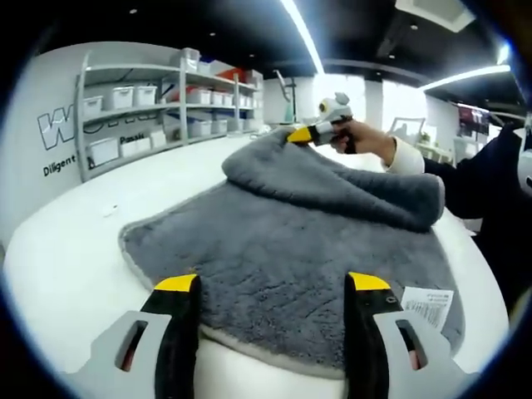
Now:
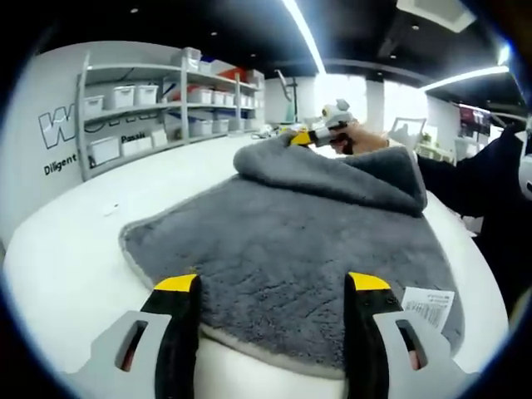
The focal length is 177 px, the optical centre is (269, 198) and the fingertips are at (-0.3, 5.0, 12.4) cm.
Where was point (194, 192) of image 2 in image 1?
[194, 192]
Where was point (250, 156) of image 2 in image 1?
[245, 158]
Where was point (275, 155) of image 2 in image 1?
[271, 157]
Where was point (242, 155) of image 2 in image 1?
[236, 157]
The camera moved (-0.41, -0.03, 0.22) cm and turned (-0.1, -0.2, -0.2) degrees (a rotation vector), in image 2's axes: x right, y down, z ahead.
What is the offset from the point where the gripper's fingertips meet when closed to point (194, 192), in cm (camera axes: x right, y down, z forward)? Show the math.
Same point in image 1: (194, 192)
Lens distortion: small
With the camera's turn undone = (194, 192) rotated by (0.1, 0.2, 0.2) degrees = (195, 191)
Shift in x = 195 - 194 = 1 px, too small to triangulate
Depth ~ 28.2 cm
Right of the camera ~ -12.6 cm
Down from the camera ~ -1.1 cm
From the fingertips = (right, down, depth) - fingertips = (-12.6, -1.1, 28.2) - (-0.3, 5.0, 12.4) = (-12.3, -6.1, 15.8) cm
Between the fingers? no
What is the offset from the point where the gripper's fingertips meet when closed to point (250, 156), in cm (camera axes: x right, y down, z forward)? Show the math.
Same point in image 1: (245, 158)
Lens distortion: small
With the camera's turn undone = (245, 158) rotated by (0.1, 0.2, 0.2) degrees = (246, 158)
Shift in x = 246 - 250 = -4 px, too small to triangulate
Depth ~ 33.7 cm
Right of the camera ~ -3.6 cm
Down from the camera ~ -8.2 cm
From the fingertips = (right, down, depth) - fingertips = (-3.6, -8.2, 33.7) - (-0.3, 5.0, 12.4) = (-3.3, -13.2, 21.3) cm
Between the fingers? no
